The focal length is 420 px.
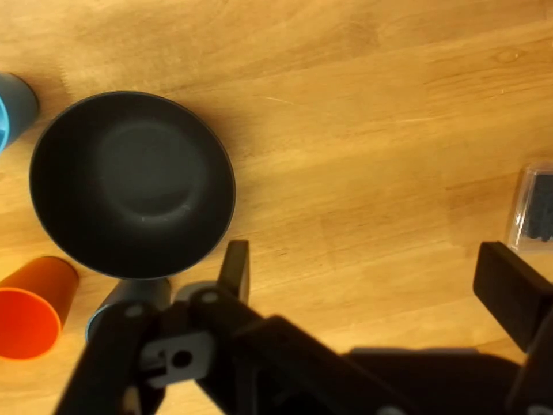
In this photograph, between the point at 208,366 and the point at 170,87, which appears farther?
the point at 170,87

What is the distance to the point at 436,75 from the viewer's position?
425 mm

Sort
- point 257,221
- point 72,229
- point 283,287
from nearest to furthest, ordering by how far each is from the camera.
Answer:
point 72,229, point 257,221, point 283,287

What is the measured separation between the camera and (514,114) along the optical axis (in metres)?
0.45

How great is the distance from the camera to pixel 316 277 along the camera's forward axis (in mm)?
488

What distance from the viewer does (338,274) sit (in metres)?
0.49

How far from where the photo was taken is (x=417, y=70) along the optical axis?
42.1 cm

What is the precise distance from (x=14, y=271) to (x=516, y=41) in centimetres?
56.5

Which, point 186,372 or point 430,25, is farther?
point 430,25

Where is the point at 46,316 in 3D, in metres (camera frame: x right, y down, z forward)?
(-0.234, 0.111, 0.435)

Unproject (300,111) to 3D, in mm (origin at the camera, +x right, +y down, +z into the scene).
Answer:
(24, -96, 422)

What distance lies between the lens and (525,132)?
1.497 ft

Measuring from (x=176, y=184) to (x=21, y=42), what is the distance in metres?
0.18

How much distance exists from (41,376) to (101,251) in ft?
0.69

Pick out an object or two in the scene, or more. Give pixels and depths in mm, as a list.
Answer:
- orange cup (25,308): 437 mm
- worktop (372,116): 432 mm
- bowl (131,184): 424 mm

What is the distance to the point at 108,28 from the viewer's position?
0.38 meters

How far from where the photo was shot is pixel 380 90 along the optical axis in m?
0.42

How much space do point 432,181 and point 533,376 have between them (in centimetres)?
41.1
